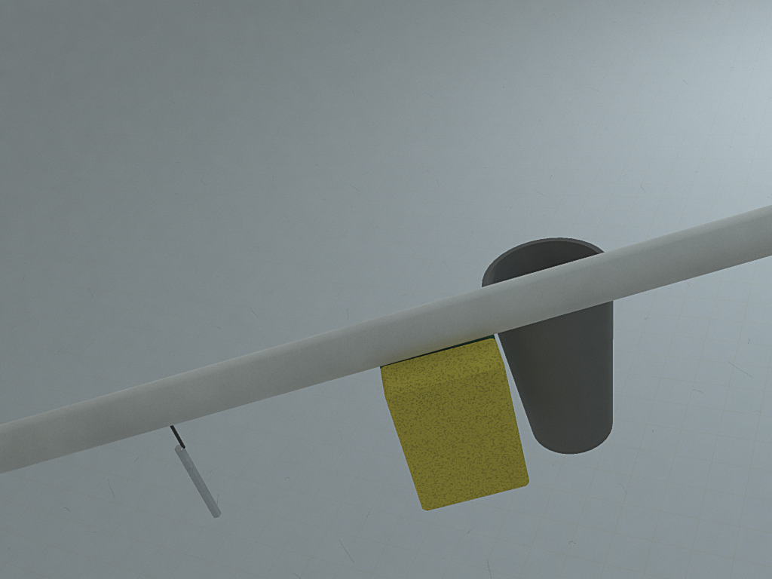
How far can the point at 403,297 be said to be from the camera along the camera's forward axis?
110.5cm

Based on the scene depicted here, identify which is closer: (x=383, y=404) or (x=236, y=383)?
(x=236, y=383)

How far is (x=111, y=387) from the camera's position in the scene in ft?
3.63

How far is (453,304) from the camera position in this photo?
1.329 feet

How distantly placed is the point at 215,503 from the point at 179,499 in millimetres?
490

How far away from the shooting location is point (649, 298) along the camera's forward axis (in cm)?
99.0

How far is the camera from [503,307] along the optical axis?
1.318ft

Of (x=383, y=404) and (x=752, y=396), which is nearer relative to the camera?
(x=752, y=396)

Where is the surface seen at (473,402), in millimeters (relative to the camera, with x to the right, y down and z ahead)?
(41, 53, 409)

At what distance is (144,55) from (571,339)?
1.95 metres

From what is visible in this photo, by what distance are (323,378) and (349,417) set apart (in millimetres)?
557

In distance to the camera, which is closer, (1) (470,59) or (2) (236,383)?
(2) (236,383)

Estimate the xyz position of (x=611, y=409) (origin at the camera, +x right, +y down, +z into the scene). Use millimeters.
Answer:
(124, 66, 479)

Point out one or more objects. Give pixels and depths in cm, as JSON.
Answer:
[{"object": "sponge", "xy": [456, 423], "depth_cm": 41.5}]

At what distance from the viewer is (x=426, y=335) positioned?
0.40 m

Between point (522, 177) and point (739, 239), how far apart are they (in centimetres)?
87.6

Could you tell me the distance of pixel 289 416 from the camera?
98.2cm

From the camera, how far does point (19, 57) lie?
7.890 feet
